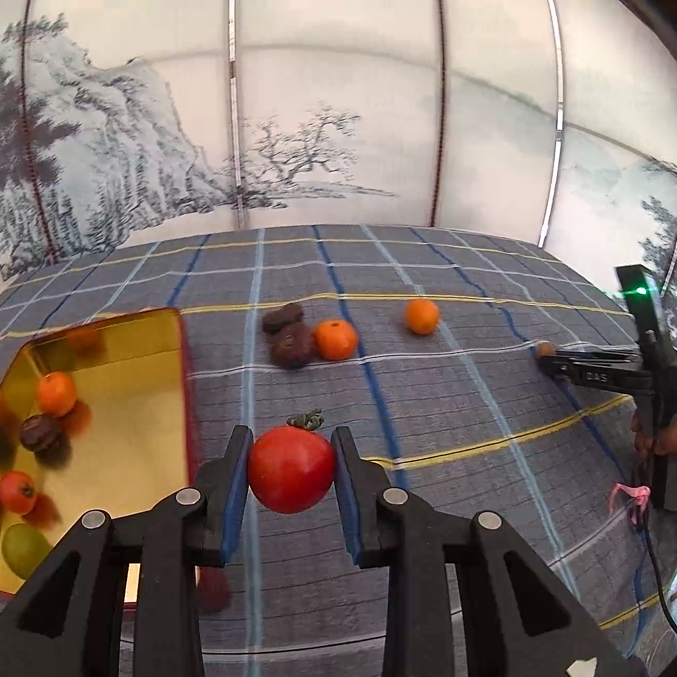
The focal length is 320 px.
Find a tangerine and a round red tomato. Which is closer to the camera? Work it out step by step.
Tangerine: pixel (336, 339), depth ≈ 27.0 cm
Round red tomato: pixel (290, 461), depth ≈ 9.4 cm
Comparison: 9.4 < 27.0
Closer: round red tomato
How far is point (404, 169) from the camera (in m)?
0.655
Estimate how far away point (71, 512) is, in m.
0.163
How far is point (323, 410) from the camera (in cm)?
23.8
